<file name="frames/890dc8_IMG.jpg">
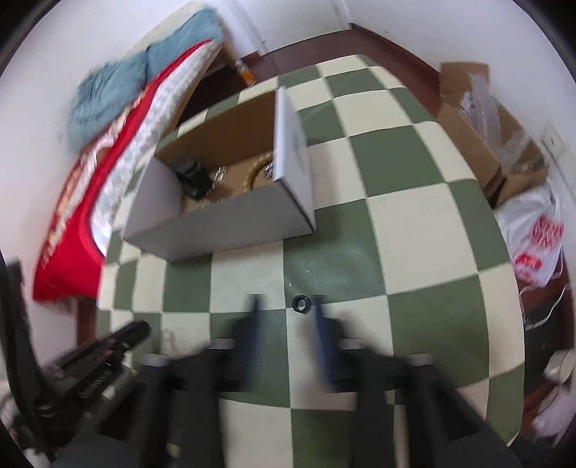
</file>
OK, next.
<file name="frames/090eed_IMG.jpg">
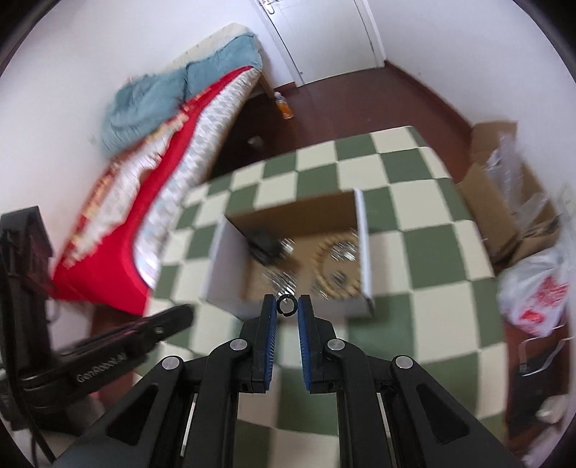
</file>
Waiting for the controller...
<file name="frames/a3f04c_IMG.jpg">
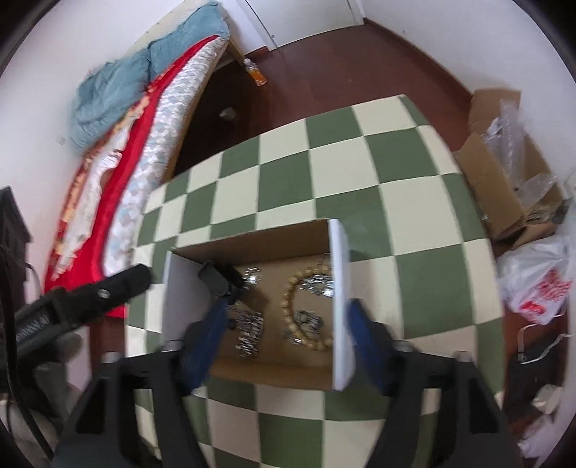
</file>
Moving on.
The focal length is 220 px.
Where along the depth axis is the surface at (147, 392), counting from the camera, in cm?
26.4 centimetres

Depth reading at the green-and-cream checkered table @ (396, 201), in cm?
20.9 centimetres

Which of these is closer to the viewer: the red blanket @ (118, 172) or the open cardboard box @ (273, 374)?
The open cardboard box

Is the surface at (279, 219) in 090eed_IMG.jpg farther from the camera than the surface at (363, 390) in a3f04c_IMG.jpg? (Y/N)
Y

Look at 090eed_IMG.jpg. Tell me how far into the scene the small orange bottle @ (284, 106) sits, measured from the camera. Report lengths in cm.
139.8 centimetres

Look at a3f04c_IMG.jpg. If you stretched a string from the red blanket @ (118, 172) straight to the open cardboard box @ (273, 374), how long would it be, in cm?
69.6 centimetres

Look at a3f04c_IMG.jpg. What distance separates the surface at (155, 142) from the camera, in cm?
55.5 centimetres

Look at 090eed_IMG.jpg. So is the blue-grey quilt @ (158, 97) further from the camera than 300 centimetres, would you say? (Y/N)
N

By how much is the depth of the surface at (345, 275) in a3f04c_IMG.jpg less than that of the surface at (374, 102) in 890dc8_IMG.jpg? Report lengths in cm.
5.7 centimetres

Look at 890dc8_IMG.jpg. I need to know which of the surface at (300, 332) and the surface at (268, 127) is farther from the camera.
The surface at (268, 127)

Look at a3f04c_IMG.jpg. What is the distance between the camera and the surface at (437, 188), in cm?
19.2 centimetres

